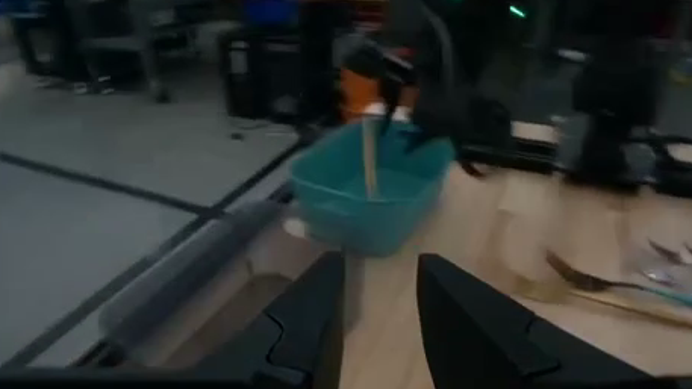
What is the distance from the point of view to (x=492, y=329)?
0.229ft

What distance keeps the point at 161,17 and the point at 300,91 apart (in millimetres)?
1462

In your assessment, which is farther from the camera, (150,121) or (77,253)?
(150,121)

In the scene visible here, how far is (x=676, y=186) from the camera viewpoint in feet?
2.041

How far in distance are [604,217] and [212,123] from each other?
112.42 inches

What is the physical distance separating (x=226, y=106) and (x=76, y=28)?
1.346 m

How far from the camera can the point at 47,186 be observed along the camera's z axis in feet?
8.054

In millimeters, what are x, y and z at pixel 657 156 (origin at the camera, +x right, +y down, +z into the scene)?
(421, -51, 658)

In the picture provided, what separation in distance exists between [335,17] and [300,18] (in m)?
0.237

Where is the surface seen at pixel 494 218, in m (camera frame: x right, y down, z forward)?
(0.178, 0.029, 0.590)

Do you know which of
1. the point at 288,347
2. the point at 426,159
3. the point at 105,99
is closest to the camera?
the point at 288,347

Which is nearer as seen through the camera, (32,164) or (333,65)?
(32,164)

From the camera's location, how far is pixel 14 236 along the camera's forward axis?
2.083m

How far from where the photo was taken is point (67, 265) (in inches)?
74.88

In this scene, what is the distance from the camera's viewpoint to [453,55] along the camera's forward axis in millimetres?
415

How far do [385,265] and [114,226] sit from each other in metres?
1.944

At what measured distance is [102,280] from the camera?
1.826 metres

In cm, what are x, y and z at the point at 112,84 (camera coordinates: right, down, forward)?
(-183.9, -87.1, 383.6)

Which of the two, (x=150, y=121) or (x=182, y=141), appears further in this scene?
(x=150, y=121)

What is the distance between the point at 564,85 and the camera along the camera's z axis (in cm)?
265.4

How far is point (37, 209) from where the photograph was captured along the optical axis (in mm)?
2266

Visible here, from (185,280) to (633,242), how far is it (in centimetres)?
48.0

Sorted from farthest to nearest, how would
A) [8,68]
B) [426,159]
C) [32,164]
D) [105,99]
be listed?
[8,68] > [105,99] > [32,164] > [426,159]
